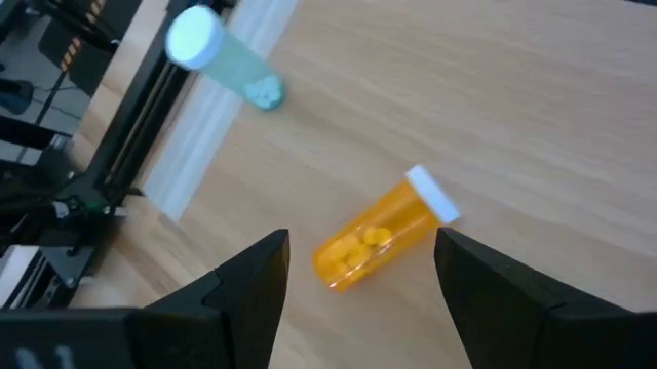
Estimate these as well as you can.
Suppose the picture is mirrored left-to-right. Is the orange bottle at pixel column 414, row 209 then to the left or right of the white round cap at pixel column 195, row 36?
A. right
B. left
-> B. left
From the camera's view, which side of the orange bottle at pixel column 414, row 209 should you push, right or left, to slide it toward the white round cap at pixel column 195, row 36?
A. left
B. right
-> B. right
